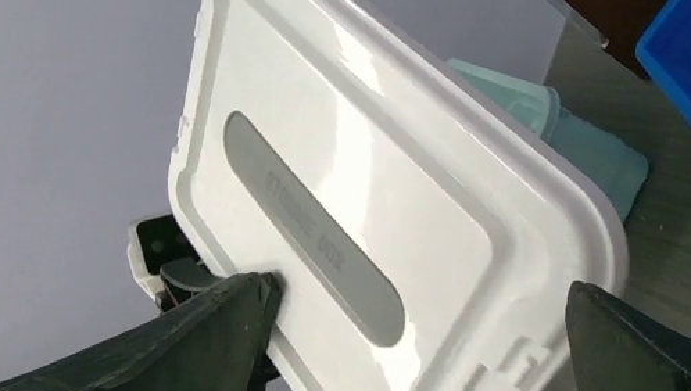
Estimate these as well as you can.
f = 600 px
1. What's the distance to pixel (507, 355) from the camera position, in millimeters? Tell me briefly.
The estimated depth of pixel (507, 355) from the camera is 216 mm.
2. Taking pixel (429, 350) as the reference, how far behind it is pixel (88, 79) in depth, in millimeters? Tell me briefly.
The range offset of pixel (88, 79) beyond pixel (429, 350) is 506 mm.
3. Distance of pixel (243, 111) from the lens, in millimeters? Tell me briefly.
The distance between the lens and pixel (243, 111) is 343 mm.
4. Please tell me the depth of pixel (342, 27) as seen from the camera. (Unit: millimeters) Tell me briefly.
In this image, the depth of pixel (342, 27) is roughly 265 mm.
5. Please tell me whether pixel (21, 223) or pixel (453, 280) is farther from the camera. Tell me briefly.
Of pixel (21, 223) and pixel (453, 280), the one farther from the camera is pixel (21, 223).
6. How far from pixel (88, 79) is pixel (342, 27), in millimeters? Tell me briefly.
In the real scene, pixel (342, 27) and pixel (88, 79) are separated by 576 mm, point to point.
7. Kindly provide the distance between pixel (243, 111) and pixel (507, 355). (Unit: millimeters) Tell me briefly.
The straight-line distance between pixel (243, 111) and pixel (507, 355) is 202 mm.
